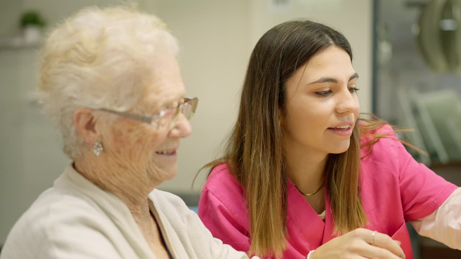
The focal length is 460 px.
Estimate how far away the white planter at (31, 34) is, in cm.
392.0
